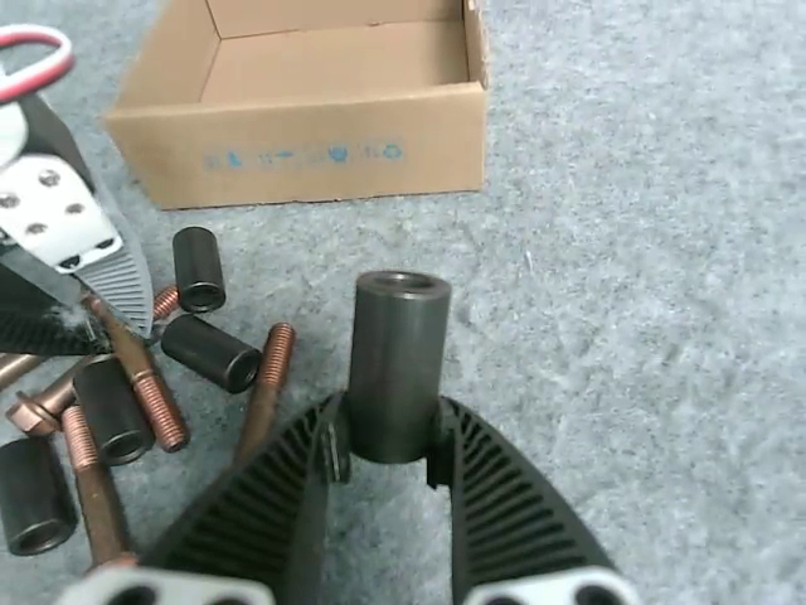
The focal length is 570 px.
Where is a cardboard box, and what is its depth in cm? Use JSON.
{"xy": [354, 66], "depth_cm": 31.2}
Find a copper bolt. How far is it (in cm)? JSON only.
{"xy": [102, 511], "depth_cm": 17.4}
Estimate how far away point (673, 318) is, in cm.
20.6
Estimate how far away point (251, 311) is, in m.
0.23
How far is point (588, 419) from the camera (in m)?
0.19
